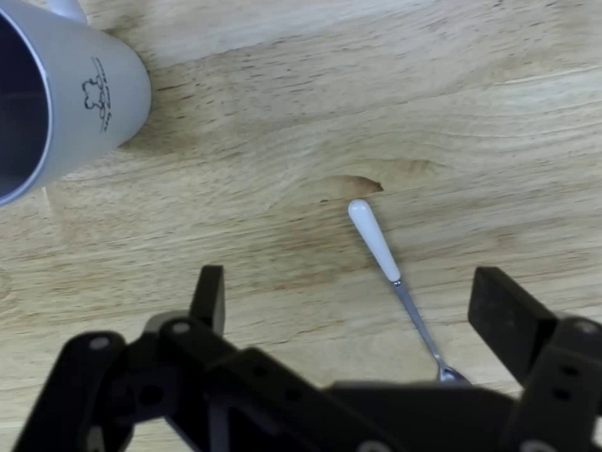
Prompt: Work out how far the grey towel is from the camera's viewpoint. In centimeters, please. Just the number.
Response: No grey towel in view.

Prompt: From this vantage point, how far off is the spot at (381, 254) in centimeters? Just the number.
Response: 30

